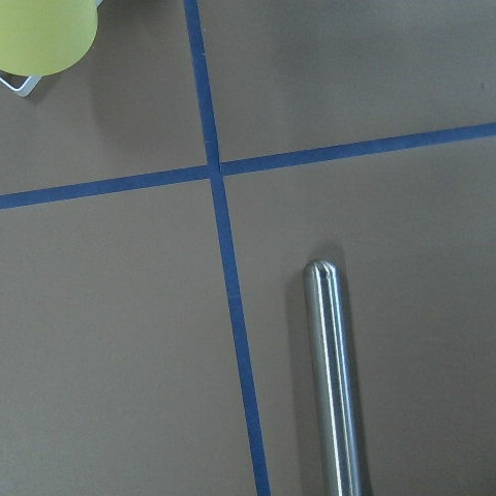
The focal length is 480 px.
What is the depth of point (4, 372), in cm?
34.6
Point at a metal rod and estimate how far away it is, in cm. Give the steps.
Pixel: (319, 278)
Endpoints: (316, 380), (350, 376)
Size in pixels = sqrt((350 - 316)^2 + (380 - 376)^2) = 34 px
True size: about 2.3 cm
Distance from the camera = focal length * true size / size in pixels = 480 * 2.3 / 34 = 32.5 cm
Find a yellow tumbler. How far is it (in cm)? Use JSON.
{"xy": [24, 36], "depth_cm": 23.2}
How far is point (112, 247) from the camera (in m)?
0.346
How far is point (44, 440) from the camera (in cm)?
34.8
